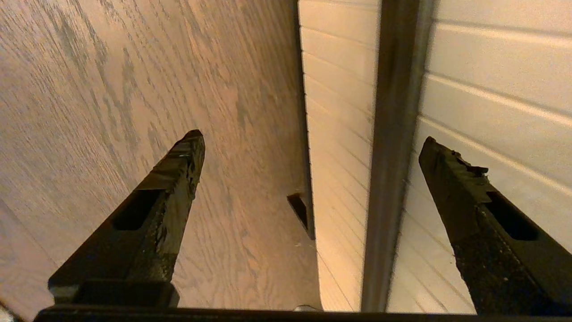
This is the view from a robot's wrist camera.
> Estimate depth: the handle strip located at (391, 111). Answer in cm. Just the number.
14.9
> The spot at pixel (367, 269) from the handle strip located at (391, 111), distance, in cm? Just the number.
13.5
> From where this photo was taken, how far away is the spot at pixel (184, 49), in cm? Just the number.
33.6
